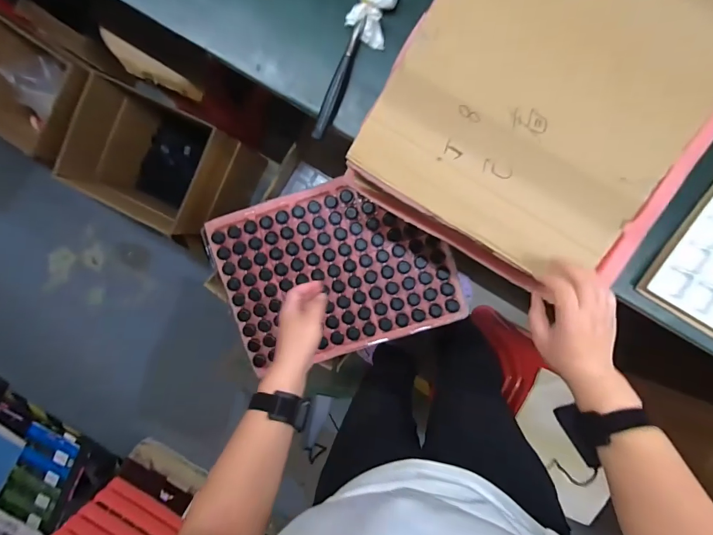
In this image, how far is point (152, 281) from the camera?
1.440 m

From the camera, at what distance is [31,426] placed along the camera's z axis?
130.2 centimetres

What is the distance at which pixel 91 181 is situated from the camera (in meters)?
1.077

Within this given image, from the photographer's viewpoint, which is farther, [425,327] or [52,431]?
[52,431]

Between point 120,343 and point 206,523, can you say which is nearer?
point 206,523

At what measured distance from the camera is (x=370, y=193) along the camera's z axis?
1.852 feet

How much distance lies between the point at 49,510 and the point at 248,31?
1684 millimetres

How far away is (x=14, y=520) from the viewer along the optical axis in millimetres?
1357

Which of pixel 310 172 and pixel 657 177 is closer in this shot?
pixel 657 177

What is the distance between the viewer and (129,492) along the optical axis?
1.300m

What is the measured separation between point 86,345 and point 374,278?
1.238 metres

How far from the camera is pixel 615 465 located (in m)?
0.381

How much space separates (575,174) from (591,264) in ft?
0.381

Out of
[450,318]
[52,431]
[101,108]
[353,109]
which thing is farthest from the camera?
[52,431]

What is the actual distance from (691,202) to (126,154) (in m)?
1.345

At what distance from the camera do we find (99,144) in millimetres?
1038

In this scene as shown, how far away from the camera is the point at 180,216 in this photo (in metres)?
0.957

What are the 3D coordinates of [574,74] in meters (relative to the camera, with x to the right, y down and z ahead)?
(0.269, -0.239, 0.468)

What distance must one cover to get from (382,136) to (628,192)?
12.31 inches

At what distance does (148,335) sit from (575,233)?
5.089 ft

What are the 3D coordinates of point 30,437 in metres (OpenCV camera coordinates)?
(-1.126, 0.586, 1.306)

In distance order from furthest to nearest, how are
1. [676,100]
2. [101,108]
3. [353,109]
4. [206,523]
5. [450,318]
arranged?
[101,108], [450,318], [353,109], [676,100], [206,523]

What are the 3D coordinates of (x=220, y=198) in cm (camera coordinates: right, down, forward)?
(-38.9, -19.6, 107.9)
